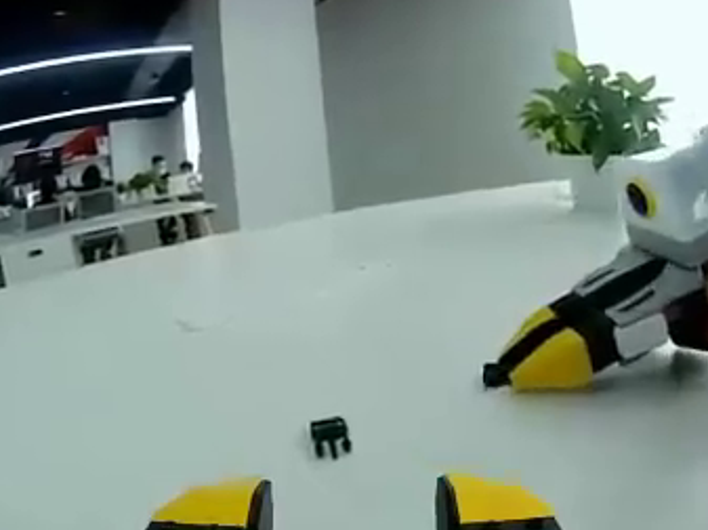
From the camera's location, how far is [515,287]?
17.29 inches

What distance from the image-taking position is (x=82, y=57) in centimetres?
351.5

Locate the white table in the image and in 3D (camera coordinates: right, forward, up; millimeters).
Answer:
[66, 419], at (-193, 242, -104)

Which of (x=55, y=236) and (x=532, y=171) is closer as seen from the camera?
(x=55, y=236)

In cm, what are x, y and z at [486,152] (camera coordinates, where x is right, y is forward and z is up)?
(83.8, 267.4, 71.0)

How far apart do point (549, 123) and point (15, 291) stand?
3.920ft

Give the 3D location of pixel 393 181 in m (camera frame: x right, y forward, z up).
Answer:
(0.298, 3.268, 0.615)

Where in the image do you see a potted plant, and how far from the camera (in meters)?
(599, 108), 0.808 meters

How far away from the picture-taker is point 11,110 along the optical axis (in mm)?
3731

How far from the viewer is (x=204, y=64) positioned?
2837mm

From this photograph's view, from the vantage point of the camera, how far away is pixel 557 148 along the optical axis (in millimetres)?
972

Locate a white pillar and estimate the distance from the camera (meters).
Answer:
[257, 80], 2.785 meters

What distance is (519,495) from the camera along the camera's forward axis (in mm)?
91

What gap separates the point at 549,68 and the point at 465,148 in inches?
30.63

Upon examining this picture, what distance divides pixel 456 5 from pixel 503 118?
0.838 meters

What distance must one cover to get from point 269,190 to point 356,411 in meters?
2.861

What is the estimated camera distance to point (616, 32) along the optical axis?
190.0 cm

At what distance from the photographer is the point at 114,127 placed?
14.574ft

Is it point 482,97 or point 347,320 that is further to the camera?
point 482,97

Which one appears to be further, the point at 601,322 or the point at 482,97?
the point at 482,97
